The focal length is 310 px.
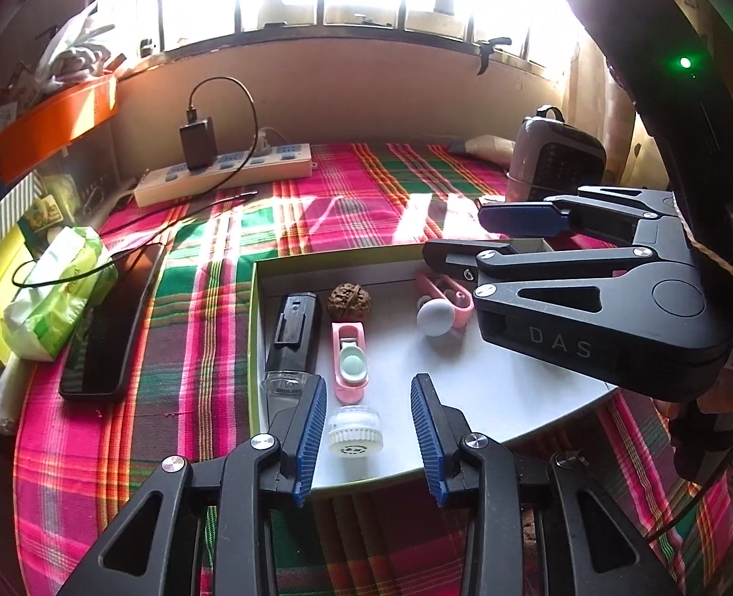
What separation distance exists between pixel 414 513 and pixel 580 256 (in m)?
0.137

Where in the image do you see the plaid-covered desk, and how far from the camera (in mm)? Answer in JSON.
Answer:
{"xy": [319, 202], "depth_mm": 313}

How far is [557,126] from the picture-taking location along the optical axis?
22.3cm

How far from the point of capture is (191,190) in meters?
0.331

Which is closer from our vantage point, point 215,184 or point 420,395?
point 420,395

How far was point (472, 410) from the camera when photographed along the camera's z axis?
164 mm

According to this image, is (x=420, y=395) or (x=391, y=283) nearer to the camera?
(x=420, y=395)

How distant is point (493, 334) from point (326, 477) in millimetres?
108

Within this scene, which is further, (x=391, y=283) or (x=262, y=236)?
(x=262, y=236)

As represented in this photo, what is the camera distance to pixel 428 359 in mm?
187

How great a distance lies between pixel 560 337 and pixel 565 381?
14.8cm

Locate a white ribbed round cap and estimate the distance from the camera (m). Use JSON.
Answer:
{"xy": [354, 432], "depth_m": 0.126}

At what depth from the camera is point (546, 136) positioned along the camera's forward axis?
22.7 cm

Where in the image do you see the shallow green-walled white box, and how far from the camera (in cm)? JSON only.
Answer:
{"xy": [252, 316], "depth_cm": 16.4}

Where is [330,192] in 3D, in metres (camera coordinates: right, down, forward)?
(-0.042, -0.121, 0.336)

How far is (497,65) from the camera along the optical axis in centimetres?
42.8

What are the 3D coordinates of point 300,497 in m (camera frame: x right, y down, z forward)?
(-0.017, 0.052, 0.066)

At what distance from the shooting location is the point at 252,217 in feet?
0.962

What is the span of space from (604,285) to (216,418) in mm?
189

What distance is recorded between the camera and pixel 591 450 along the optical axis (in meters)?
0.141
